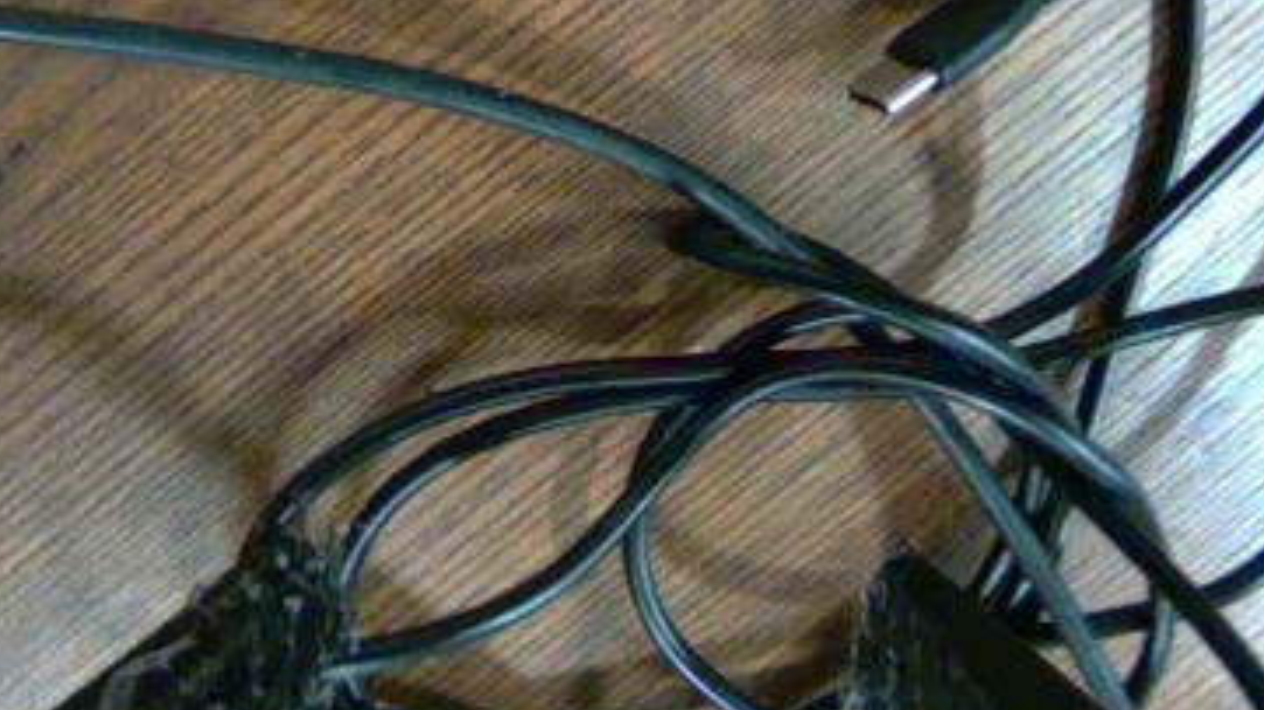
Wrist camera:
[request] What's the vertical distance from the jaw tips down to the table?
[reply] The drop is 2.0 in.
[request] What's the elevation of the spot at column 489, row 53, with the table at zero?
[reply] Its height is 0.0 in.
